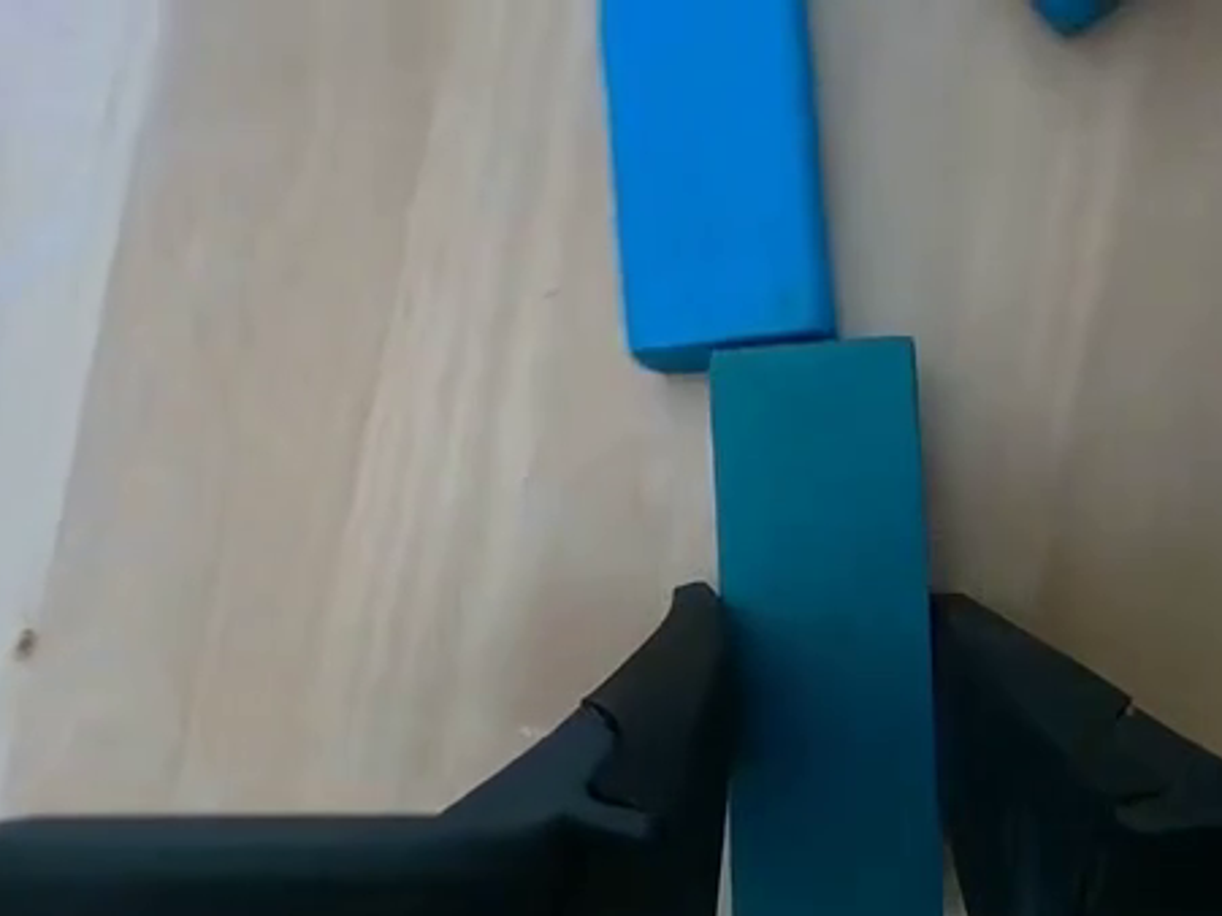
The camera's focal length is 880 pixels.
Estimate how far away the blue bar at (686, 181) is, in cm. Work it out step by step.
Real size ≈ 2.4 cm
Endpoints: (612, 188), (820, 171)
Size in pixels = sqrt((820 - 612)^2 + (188 - 171)^2) = 209 px
Distance = focal length * real size / size in pixels = 880 * 2.4 / 209 = 10.1 cm
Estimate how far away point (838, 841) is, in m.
0.094
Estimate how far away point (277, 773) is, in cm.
12.1
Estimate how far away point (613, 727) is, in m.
0.071
